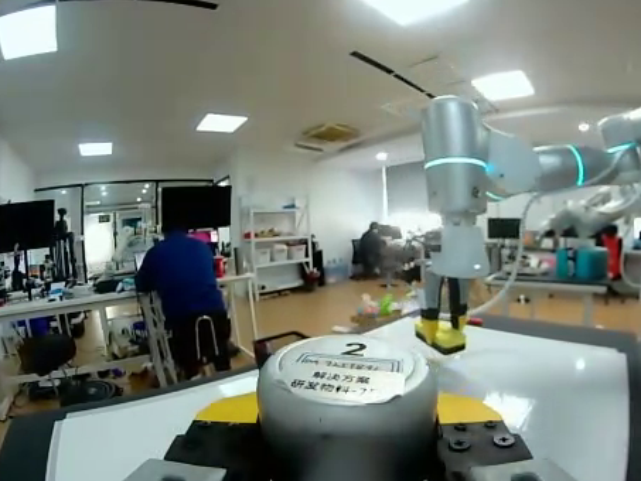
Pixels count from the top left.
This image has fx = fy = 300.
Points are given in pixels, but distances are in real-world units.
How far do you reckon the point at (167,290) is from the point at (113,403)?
126.8 centimeters

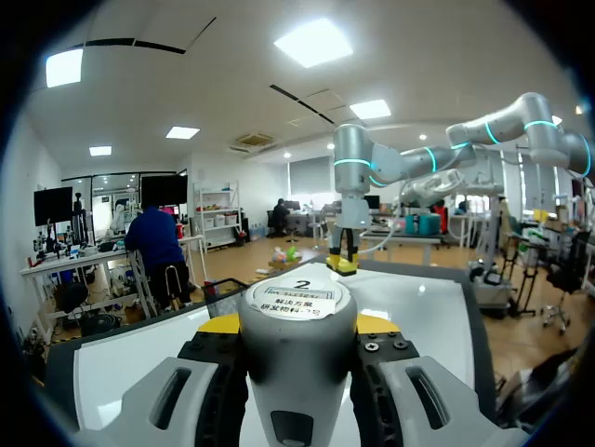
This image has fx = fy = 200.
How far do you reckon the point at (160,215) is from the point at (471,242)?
543.3 centimeters

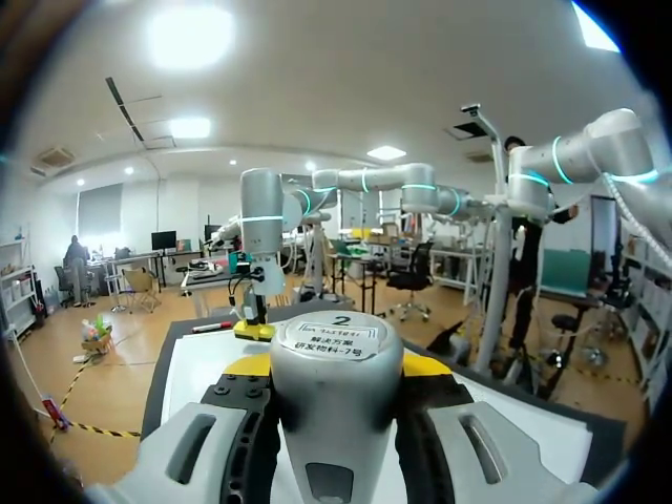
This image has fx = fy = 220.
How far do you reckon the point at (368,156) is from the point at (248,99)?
292.9 centimeters

